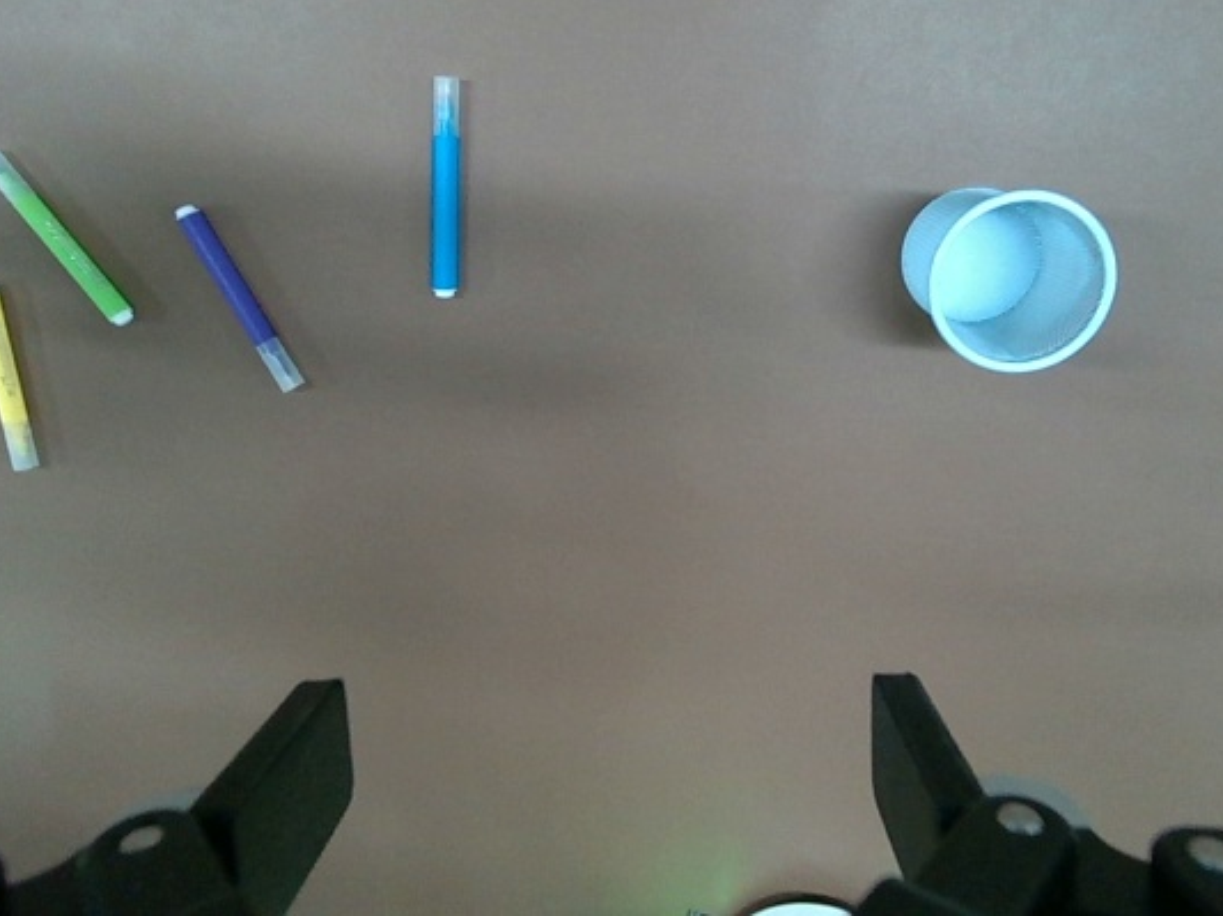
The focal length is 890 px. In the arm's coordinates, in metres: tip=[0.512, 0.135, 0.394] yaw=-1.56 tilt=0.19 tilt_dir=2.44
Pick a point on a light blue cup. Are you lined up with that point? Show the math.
Light blue cup: pixel (1015, 272)
Spot straight below the gripper: (728, 297)
Gap right in the image ≈ 0.168 m
Gap up in the image ≈ 0.017 m
Image right, in the arm's axes = (cos(yaw), sin(yaw)) = (cos(-1.56), sin(-1.56)) = (0.011, -1.000)
Image up, in the arm's axes = (-sin(yaw), cos(yaw)) = (1.000, 0.011)
Move = gap right · image right + gap up · image up = 0.168 · (0.011, -1.000) + 0.017 · (1.000, 0.011) = (0.019, -0.168) m
Goal = tip + move = (0.512, 0.135) + (0.019, -0.168) = (0.531, -0.033) m
Distance to move = √(0.019² + (-0.168)²) = 0.169 m
Lined up (within 0.02 m)? 0.169 ≥ 0.02, so no
